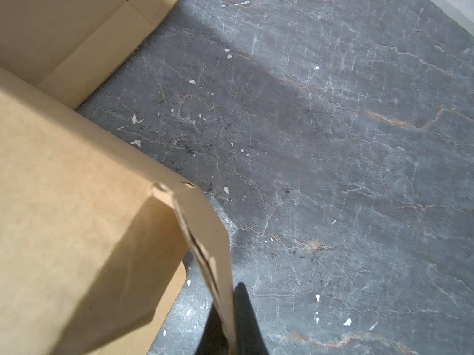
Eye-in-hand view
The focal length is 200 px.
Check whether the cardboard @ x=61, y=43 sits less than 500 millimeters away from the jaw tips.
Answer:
Yep
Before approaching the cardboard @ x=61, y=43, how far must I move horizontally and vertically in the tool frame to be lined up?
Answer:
Left: 183 millimeters and up: 113 millimeters
